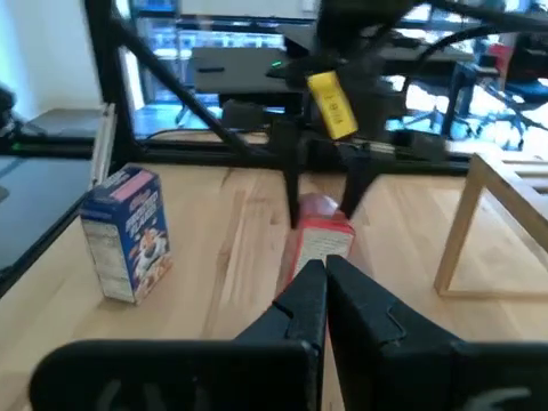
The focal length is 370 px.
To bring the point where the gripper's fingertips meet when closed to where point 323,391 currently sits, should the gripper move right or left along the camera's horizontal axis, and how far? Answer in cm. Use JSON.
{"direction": "right", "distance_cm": 2.7}

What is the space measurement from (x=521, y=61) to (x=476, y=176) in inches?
86.07

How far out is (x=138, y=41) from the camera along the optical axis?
0.59m

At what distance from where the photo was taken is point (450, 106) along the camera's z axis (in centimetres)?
254.0

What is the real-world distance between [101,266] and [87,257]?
0.10 metres

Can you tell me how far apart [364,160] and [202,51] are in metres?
1.14

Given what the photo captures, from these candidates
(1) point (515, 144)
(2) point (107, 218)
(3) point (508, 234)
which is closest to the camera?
(2) point (107, 218)

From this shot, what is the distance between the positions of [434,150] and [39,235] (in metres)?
0.49

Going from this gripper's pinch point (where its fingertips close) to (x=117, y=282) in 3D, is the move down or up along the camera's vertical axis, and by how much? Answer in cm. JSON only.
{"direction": "down", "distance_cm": 5.9}

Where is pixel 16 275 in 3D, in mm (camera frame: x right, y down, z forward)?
(-288, 79, 425)

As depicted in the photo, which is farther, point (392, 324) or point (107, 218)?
point (107, 218)

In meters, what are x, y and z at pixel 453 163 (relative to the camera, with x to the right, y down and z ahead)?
(0.341, -0.079, 0.683)

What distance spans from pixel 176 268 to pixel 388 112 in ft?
1.01

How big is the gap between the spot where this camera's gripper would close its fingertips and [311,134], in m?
0.21

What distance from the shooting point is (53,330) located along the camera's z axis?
363 millimetres

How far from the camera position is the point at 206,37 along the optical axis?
125.72 inches

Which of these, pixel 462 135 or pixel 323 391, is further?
pixel 462 135

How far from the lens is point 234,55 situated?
1244mm

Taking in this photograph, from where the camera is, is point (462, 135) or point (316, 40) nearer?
point (316, 40)

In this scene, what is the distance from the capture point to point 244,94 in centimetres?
95.1

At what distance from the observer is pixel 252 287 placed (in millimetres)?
419

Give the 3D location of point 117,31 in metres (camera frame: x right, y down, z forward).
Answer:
(-0.239, -0.266, 0.574)

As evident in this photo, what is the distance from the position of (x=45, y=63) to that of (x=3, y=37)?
0.34 meters

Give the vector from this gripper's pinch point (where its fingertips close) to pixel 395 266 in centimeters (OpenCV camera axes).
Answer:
(13.5, 5.7, 34.3)

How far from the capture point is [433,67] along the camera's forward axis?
3.392 ft

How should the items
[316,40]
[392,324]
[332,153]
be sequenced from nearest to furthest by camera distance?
1. [392,324]
2. [316,40]
3. [332,153]

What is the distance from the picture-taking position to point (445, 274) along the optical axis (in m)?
0.40
